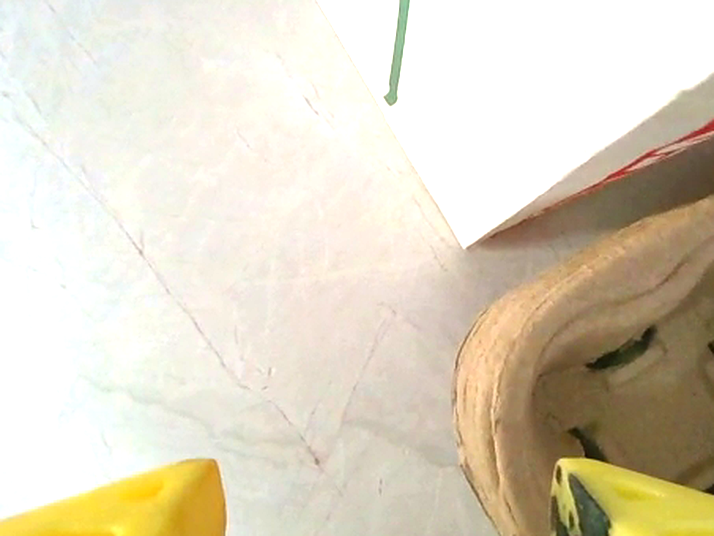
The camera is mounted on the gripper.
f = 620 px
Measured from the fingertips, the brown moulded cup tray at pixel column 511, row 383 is 45 mm away.
